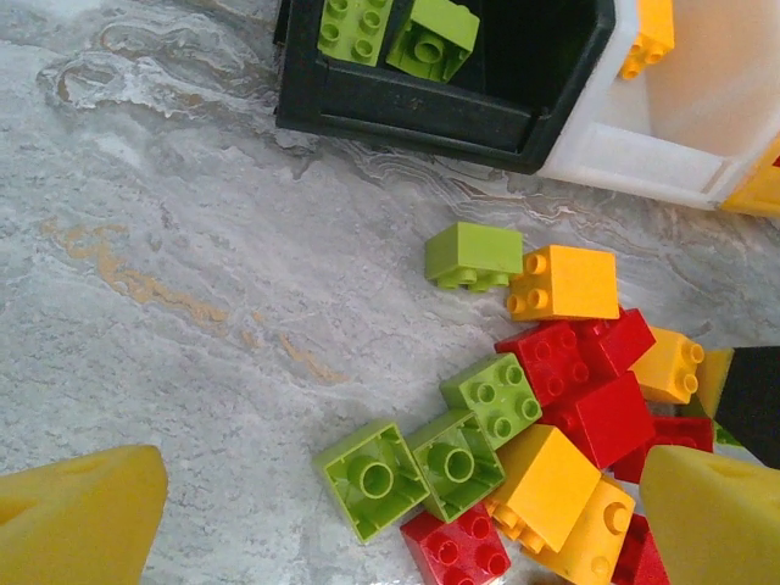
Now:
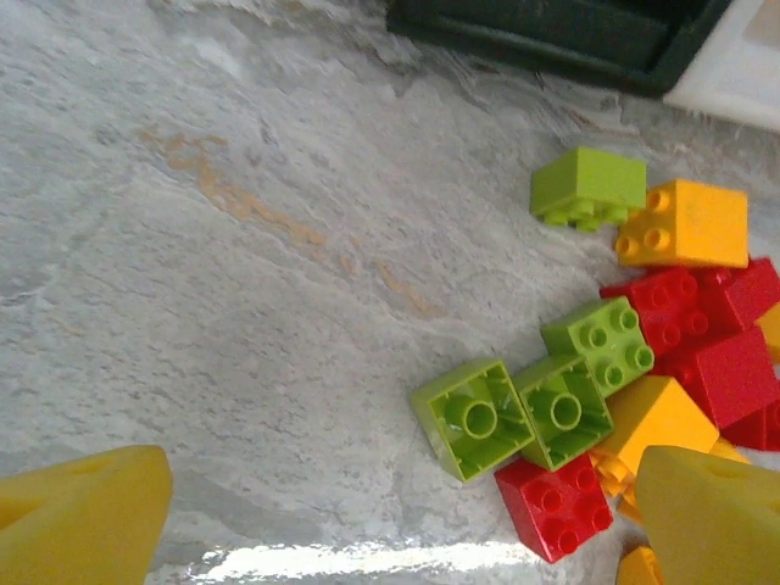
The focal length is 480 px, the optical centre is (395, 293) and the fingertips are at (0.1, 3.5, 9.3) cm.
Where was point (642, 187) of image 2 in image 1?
[518, 254]
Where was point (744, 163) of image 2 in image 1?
[621, 220]
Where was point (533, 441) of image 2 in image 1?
[428, 497]
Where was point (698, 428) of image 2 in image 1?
[581, 470]
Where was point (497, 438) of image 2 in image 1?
[398, 494]
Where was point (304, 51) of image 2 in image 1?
[203, 141]
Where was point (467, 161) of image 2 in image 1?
[363, 234]
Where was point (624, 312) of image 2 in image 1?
[510, 368]
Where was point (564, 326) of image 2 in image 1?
[457, 383]
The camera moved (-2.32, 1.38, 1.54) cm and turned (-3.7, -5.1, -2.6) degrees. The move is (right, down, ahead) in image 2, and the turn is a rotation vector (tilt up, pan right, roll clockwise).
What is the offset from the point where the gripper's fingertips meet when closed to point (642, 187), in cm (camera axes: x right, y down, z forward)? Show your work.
Same point in image 1: (518, 254)
Lens distortion: small
Corrected for the turn = (518, 254) rotated by (3.7, 5.1, 2.6) degrees = (568, 228)
Shift in x = 568 − 642 = -74 px
Pixels from centre = 568 − 395 = 173 px
Depth = (focal length × move right − pixels from centre × move ahead) ÷ shift = (480 × (-2.32) − 173 × 1.54) ÷ (-74) = (-1113.6 − 266.42) ÷ (-74) = -1380.02 ÷ (-74) = 18.6 cm
Right of the camera ≈ 9.7 cm
Down from the camera ≈ -4.2 cm
From the fingertips = (right, down, depth) − fingertips = (9.7, -4.2, 18.6) − (0.1, 3.5, 9.3) = (9.6, -7.7, 9.3) cm
Between the fingers? no
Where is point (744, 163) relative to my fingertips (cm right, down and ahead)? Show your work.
Same point in image 1: (621, 220)
Lens distortion: small
Corrected for the turn = (621, 220) rotated by (3.7, 5.1, 2.6) degrees = (683, 196)
Shift in x = 683 − 744 = -61 px
Pixels from centre = 683 − 395 = 288 px
Depth = (focal length × move right − pixels from centre × move ahead) ÷ shift = (480 × (-2.32) − 288 × 1.54) ÷ (-61) = (-1113.6 − 443.52) ÷ (-61) = -1557.12 ÷ (-61) = 25.5 cm
Right of the camera ≈ 18.8 cm
Down from the camera ≈ -7.0 cm
From the fingertips = (right, down, depth) − fingertips = (18.8, -7.0, 25.5) − (0.1, 3.5, 9.3) = (18.7, -10.5, 16.2) cm
Between the fingers? no
